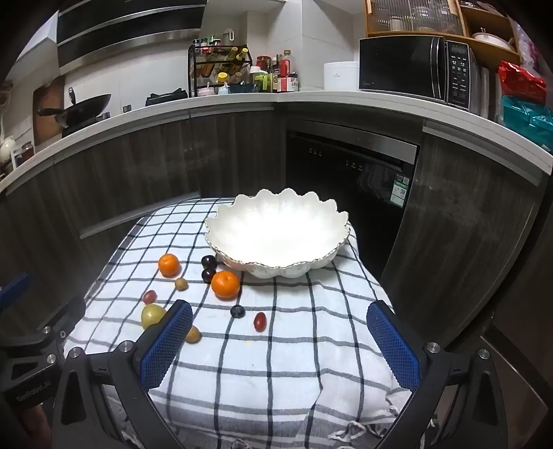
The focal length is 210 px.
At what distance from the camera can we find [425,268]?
481 millimetres

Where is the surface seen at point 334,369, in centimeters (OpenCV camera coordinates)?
(6.7, 16.0, 21.7)

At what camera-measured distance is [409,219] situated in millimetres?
493

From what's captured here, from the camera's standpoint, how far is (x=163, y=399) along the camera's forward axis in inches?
7.01

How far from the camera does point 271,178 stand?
989 mm

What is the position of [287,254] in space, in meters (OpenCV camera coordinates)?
(0.016, 0.032, 0.419)

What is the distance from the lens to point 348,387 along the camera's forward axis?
19.1 cm

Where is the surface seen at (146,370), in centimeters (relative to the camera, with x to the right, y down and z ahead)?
(-4.9, 4.9, 5.5)

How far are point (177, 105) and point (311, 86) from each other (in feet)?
2.162

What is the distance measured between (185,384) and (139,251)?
0.341 metres

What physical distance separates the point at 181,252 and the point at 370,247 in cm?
56.4

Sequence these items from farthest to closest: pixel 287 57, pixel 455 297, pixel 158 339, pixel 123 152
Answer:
pixel 287 57 → pixel 123 152 → pixel 455 297 → pixel 158 339

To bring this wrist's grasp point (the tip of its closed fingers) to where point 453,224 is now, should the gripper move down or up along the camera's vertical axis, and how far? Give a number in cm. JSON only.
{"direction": "up", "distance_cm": 6.7}

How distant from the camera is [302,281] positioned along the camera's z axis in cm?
36.2

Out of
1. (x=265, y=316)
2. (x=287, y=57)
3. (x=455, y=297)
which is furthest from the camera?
(x=287, y=57)

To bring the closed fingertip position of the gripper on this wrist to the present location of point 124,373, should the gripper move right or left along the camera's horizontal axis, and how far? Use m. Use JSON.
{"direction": "left", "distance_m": 0.054}

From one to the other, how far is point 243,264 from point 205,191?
639mm

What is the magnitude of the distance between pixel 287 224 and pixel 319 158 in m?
0.369

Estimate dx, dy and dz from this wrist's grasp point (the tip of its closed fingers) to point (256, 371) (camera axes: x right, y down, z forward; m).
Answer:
(-0.029, 0.131, 0.099)

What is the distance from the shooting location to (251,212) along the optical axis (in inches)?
20.16

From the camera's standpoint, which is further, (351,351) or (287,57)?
(287,57)

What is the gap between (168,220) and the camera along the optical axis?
53.7 centimetres

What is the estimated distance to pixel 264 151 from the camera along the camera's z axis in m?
0.897

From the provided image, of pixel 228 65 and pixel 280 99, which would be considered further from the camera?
pixel 228 65

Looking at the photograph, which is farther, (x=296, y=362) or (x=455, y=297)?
(x=455, y=297)

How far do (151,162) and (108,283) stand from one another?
0.513 meters

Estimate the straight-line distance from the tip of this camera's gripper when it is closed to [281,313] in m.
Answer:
0.195
